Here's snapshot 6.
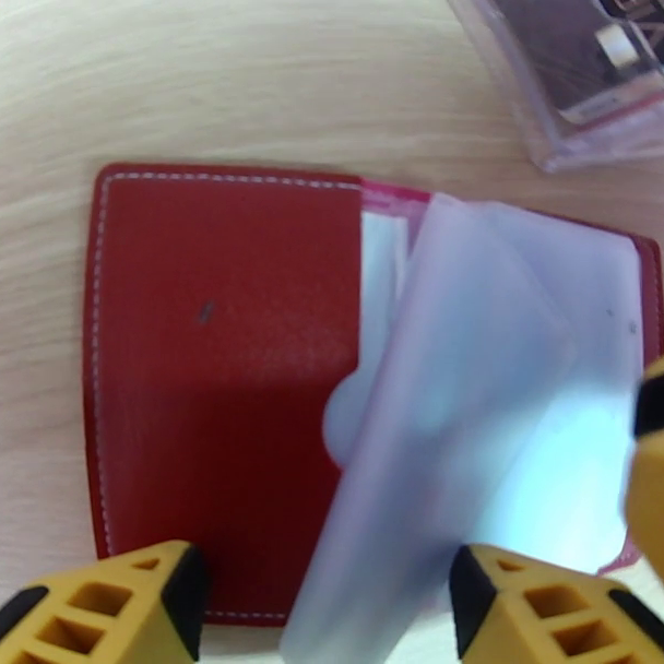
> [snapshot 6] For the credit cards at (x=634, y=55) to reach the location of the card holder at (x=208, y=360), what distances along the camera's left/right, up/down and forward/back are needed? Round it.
left by 4 inches / down by 3 inches / forward by 1 inch
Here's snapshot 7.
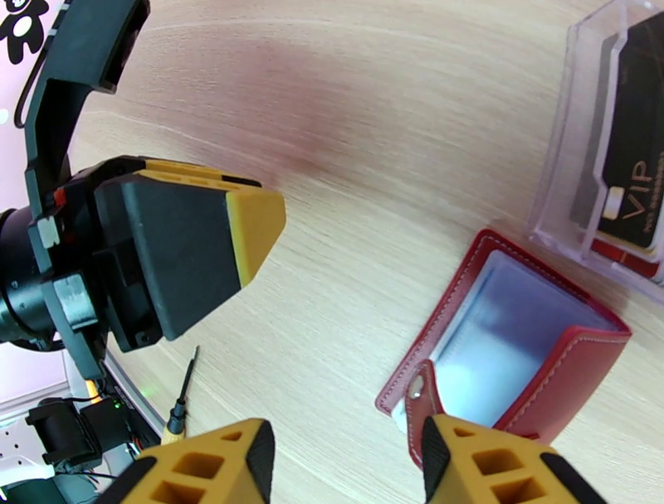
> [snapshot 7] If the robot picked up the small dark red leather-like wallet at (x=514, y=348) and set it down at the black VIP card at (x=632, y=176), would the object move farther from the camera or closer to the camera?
closer
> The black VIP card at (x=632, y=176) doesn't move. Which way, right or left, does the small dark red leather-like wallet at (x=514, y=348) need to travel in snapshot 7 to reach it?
right
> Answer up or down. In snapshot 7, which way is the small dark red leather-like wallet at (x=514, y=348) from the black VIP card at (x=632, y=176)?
down
